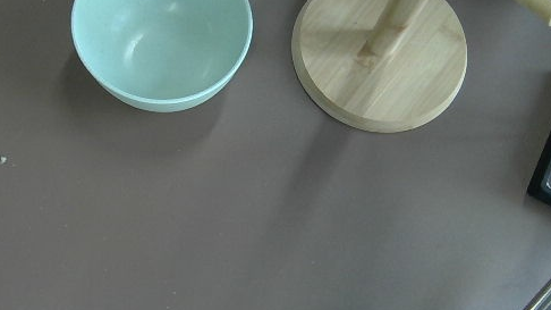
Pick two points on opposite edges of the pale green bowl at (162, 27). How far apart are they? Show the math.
Actual size ~ 13.1 cm
Edges: (73, 35), (251, 35)
Size in the image = 251 - 73 = 178 px
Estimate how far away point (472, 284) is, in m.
0.412
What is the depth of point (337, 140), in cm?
43.5
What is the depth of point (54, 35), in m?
0.445
